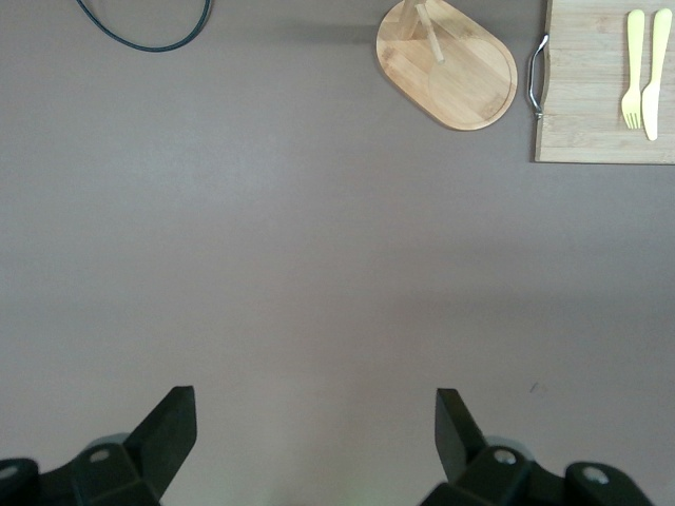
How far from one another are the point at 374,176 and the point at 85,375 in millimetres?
564

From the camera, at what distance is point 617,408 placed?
0.661m

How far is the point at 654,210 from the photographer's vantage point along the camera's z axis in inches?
24.30

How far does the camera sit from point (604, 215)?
0.619 meters

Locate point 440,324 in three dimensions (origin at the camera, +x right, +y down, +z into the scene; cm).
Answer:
(15.7, 10.5, 64.4)

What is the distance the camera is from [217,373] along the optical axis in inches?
25.91

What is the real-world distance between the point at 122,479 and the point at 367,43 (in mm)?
618

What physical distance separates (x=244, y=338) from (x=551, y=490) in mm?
592

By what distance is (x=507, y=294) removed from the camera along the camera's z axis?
637 millimetres

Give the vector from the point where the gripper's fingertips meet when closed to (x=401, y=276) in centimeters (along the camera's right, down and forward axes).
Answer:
(10.4, -3.3, 47.0)

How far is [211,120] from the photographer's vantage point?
0.604 m

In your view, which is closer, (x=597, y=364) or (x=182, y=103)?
(x=182, y=103)

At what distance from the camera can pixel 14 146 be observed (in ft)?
2.004

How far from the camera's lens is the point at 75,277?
25.12 inches

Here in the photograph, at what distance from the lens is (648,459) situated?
2.207 feet

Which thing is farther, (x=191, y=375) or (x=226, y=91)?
(x=191, y=375)

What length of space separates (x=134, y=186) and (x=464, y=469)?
0.636 meters

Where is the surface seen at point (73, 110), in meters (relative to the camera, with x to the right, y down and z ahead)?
(-0.398, -0.220, 0.603)

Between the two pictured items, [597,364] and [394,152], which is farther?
[597,364]

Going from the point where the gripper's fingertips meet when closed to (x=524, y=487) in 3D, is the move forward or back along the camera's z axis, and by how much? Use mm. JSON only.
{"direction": "back", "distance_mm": 68}

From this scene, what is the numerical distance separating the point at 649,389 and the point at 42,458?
1007 mm

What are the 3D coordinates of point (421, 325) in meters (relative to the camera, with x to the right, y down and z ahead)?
(0.127, 0.107, 0.645)

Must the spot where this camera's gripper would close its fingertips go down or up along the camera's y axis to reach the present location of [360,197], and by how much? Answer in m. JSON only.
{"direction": "up", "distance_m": 0.153}

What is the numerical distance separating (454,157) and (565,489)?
22.19 inches

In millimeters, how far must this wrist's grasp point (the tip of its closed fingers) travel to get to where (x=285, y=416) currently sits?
547
